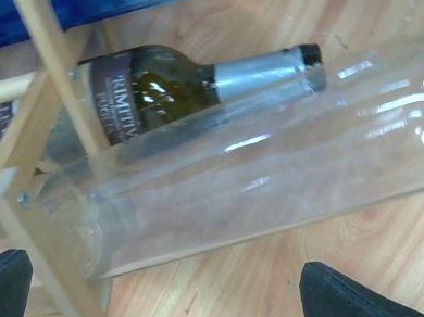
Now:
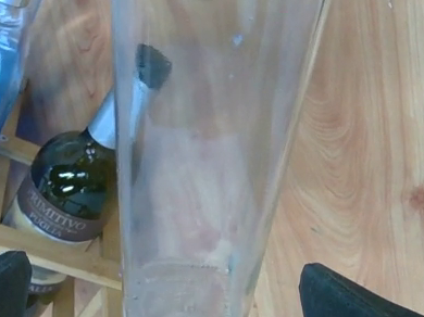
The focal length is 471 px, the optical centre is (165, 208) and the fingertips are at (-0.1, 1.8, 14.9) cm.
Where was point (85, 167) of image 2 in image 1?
[177, 95]
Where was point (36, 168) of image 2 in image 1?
[134, 60]
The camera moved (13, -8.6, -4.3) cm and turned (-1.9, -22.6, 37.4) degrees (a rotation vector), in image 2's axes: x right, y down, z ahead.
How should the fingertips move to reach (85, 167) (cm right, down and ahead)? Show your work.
In image 1: (177, 95)
Lens distortion: small
Without the rotation = (177, 95) rotated by (1.9, 22.6, -37.4) degrees = (276, 28)
Disparity in x = 276 − 85 = 191 px
Pixels from centre = 276 − 165 = 111 px
Depth = (focal length × move right − pixels from centre × move ahead) ÷ disparity = (471 × 13 − 111 × (-4.3)) ÷ 191 = (6123 − (-477.3)) ÷ 191 = 6600.3 ÷ 191 = 34.6 cm
Right of the camera = (x − centre x) × depth ÷ focal length = (85 − 165) × 34.6 ÷ 471 = -5.9 cm
Down from the camera = (y − centre y) × depth ÷ focal length = (167 − 208) × 34.6 ÷ 471 = -3.0 cm
Offset = (right, down, depth) − fingertips = (-5.9, -3.0, 34.6) − (-0.1, 1.8, 14.9) = (-5.8, -4.8, 19.7) cm
Between the fingers? no
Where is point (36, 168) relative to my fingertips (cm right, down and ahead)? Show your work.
In image 1: (134, 60)
Lens distortion: small
Without the rotation = (134, 60) rotated by (1.9, 22.6, -37.4) degrees = (219, 33)
Disparity in x = 219 − 36 = 183 px
Pixels from centre = 219 − 165 = 54 px
Depth = (focal length × move right − pixels from centre × move ahead) ÷ disparity = (471 × 13 − 54 × (-4.3)) ÷ 183 = (6123 − (-232.2)) ÷ 183 = 6355.2 ÷ 183 = 34.7 cm
Right of the camera = (x − centre x) × depth ÷ focal length = (36 − 165) × 34.7 ÷ 471 = -9.5 cm
Down from the camera = (y − centre y) × depth ÷ focal length = (168 − 208) × 34.7 ÷ 471 = -2.9 cm
Offset = (right, down, depth) − fingertips = (-9.5, -2.9, 34.7) − (-0.1, 1.8, 14.9) = (-9.4, -4.7, 19.8) cm
Between the fingers? no
